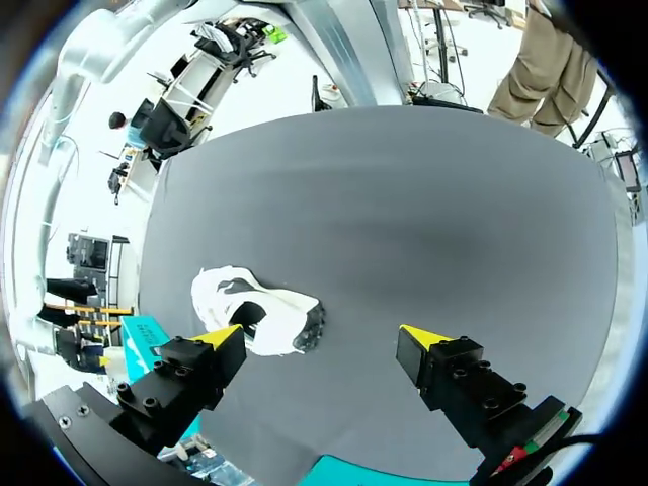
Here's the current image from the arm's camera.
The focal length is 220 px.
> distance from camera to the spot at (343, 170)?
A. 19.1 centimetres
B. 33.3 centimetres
B. 33.3 centimetres
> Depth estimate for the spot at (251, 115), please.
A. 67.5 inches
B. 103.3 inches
A. 67.5 inches
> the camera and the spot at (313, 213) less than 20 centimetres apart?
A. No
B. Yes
A. No
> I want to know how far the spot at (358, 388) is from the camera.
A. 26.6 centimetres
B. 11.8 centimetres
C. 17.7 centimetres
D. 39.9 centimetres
A. 26.6 centimetres
